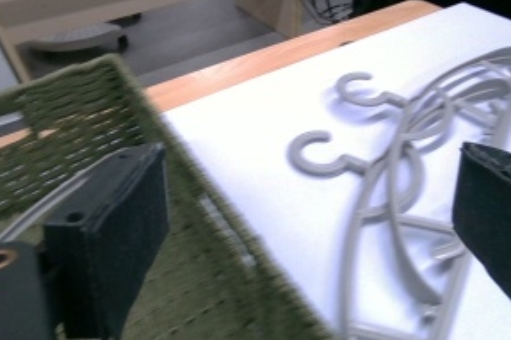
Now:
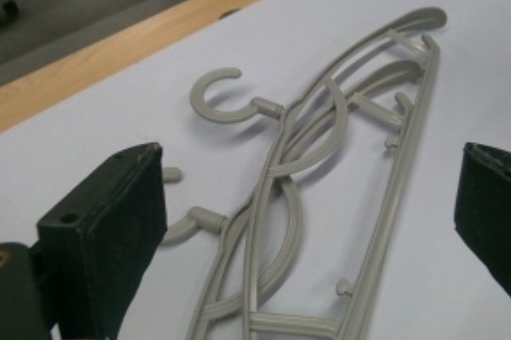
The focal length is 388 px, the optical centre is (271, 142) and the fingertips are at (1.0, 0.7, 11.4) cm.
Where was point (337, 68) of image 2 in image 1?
[443, 80]
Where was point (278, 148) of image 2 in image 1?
[403, 126]
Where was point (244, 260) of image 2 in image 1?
[387, 185]
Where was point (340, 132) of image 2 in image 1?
[448, 122]
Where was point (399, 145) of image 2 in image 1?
[494, 134]
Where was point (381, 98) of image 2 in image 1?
[478, 105]
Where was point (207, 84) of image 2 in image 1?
[348, 80]
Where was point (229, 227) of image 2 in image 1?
[370, 169]
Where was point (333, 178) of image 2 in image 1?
[444, 151]
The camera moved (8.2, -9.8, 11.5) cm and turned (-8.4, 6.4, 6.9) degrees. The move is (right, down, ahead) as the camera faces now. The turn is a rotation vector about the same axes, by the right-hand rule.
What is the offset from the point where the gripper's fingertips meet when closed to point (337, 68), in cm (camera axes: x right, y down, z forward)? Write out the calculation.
In image 1: (443, 80)
Lens distortion: small
Without the rotation = (443, 80) rotated by (8.4, -6.4, -6.9) degrees = (387, 6)
Parallax in y = 6 − 68 = -62 px
Pixels from centre = 6 − 142 = -136 px
Depth = (focal length × move down − pixels from centre × move ahead) / parallax = (388 × (-9.8) − (-136) × 11.5) / (-62) = (-3802.4 − (-1564)) / (-62) = -2238.4 / (-62) = 36.1 cm
Right of the camera = (x − centre x) × depth / focal length = (337 − 271) × 36.1 / 388 = 6.1 cm
Down from the camera = (y − centre y) × depth / focal length = (68 − 142) × 36.1 / 388 = -6.9 cm
From the fingertips = (right, down, depth) − fingertips = (6.1, -6.9, 36.1) − (1.0, 0.7, 11.4) = (5.1, -7.6, 24.7) cm
Would closing now pinch that exact spot? no
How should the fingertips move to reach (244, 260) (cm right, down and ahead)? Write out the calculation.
In image 1: (387, 185)
Lens distortion: small
Without the rotation = (387, 185) rotated by (8.4, -6.4, -6.9) degrees = (342, 116)
Parallax in y = 116 − 260 = -144 px
Pixels from centre = 116 − 142 = -26 px
Depth = (focal length × move down − pixels from centre × move ahead) / parallax = (388 × (-9.8) − (-26) × 11.5) / (-144) = (-3802.4 − (-299)) / (-144) = -3503.4 / (-144) = 24.3 cm
Right of the camera = (x − centre x) × depth / focal length = (244 − 271) × 24.3 / 388 = -1.7 cm
Down from the camera = (y − centre y) × depth / focal length = (260 − 142) × 24.3 / 388 = 7.4 cm
From the fingertips = (right, down, depth) − fingertips = (-1.7, 7.4, 24.3) − (1.0, 0.7, 11.4) = (-2.7, 6.7, 12.9) cm
Would closing now pinch that exact spot? no
